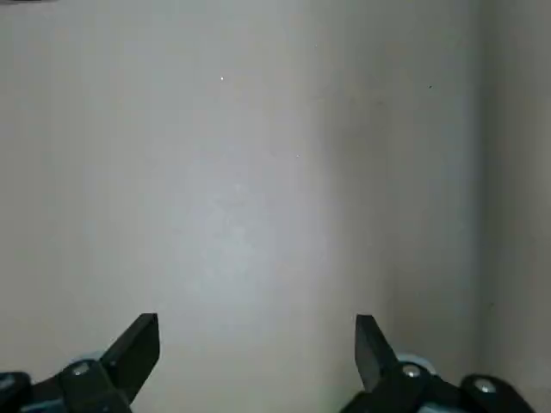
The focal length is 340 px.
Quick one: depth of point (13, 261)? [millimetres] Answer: 610 mm
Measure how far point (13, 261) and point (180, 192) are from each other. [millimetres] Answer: 346 mm
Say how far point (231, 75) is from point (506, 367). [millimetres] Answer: 717 mm
